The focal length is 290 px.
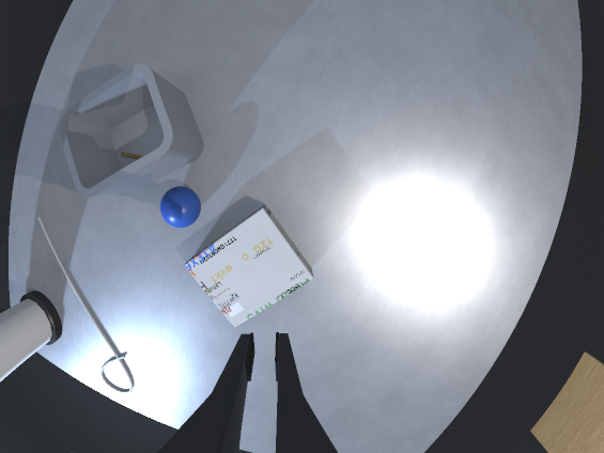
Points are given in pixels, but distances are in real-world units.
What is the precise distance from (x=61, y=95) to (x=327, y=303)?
44.0 centimetres

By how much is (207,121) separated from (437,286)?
33.1cm

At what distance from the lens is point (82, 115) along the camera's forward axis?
0.204m

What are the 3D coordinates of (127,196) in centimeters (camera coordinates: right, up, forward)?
(-20.1, 3.4, 29.1)

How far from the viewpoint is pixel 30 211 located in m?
0.285

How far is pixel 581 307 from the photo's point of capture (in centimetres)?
116.7

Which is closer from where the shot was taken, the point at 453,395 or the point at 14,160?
the point at 453,395

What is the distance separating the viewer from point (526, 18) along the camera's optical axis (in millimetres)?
267

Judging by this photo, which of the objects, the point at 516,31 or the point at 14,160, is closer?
the point at 516,31

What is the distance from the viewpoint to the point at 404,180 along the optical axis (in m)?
0.304

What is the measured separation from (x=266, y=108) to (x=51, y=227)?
331mm

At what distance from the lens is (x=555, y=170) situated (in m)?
0.311

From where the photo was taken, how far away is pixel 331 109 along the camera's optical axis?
0.940 feet

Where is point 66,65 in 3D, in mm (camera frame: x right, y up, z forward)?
(-314, 215, 253)

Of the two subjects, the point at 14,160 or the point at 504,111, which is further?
the point at 14,160

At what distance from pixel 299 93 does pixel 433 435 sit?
0.577 metres

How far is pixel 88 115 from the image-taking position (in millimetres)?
211
